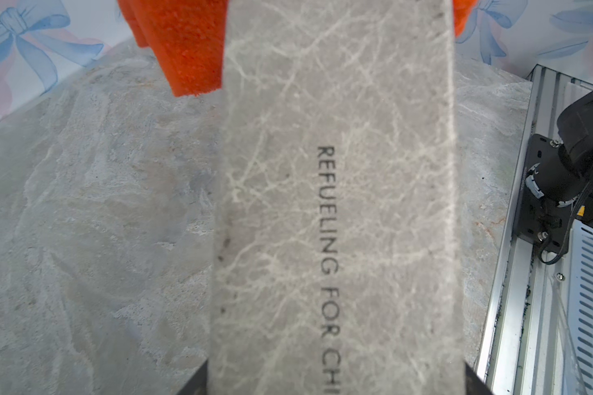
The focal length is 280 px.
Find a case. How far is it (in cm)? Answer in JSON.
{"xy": [338, 200], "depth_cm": 6.9}
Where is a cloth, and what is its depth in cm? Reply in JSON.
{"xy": [168, 8], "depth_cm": 9.8}
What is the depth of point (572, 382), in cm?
30.4
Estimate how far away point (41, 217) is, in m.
0.343
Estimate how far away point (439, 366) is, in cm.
6.3
